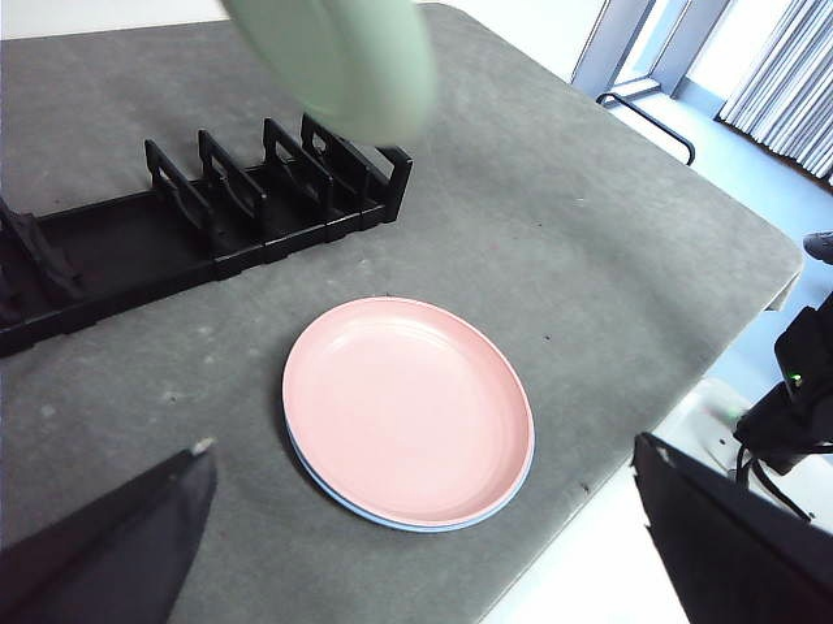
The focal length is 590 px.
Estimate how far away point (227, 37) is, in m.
0.823
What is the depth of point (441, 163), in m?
0.765
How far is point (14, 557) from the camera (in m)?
0.080
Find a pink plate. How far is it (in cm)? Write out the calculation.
Position in the image: (409, 415)
Edge pixels: (293, 347), (523, 477)
Span in the image = √((523 − 293)² + (477 − 347)²) = 264 px
Real span ≈ 20.2 cm
Distance from the camera = focal length × real span / span in the image = 590 × 20.2 / 264 = 45.1 cm
